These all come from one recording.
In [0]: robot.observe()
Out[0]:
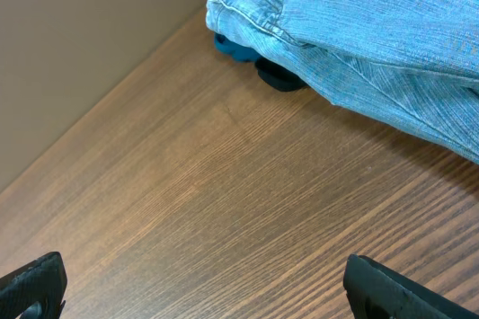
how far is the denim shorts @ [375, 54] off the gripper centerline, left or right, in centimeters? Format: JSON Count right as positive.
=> {"right_cm": 11}
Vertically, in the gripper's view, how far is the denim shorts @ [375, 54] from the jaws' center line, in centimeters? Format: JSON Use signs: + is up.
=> {"up_cm": 6}
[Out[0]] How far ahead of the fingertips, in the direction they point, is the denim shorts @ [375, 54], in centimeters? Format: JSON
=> {"result_cm": 13}
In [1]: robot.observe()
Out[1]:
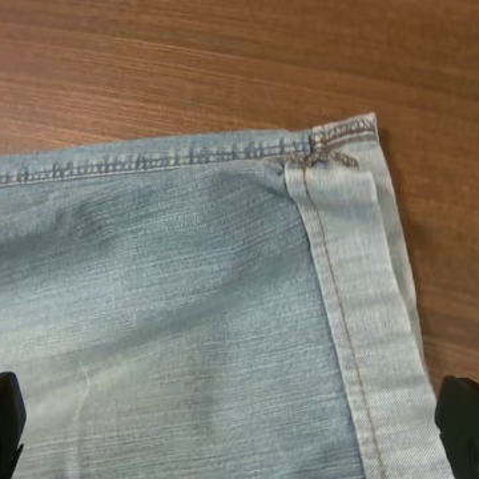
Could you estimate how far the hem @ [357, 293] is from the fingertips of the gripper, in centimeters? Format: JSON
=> {"result_cm": 12}
